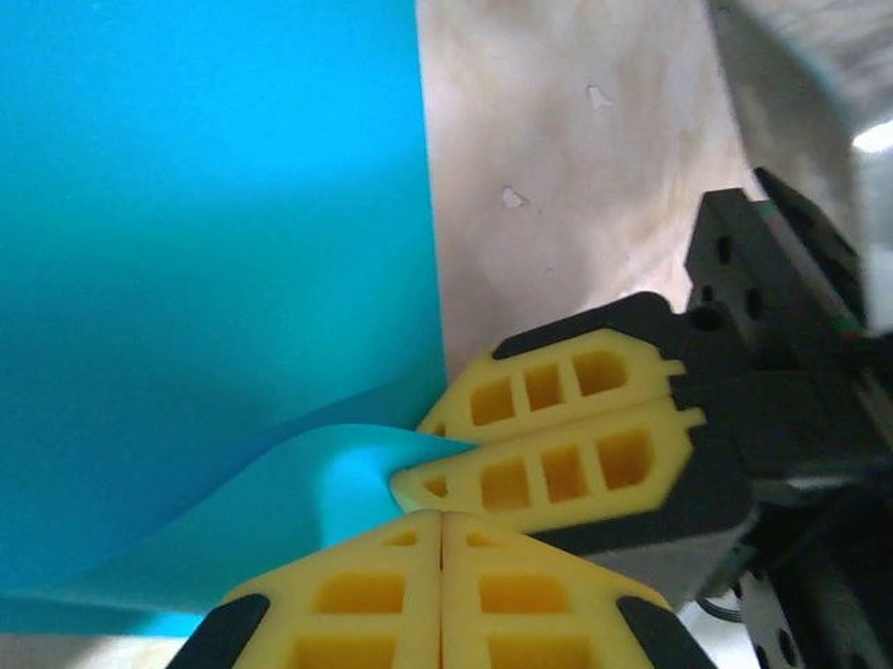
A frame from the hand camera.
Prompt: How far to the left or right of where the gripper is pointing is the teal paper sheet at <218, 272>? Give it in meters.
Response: left by 0.036 meters

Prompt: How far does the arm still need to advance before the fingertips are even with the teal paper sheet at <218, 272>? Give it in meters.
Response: ~0.014 meters

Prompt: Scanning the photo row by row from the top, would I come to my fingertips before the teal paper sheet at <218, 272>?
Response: no

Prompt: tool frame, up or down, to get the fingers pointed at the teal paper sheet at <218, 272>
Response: up

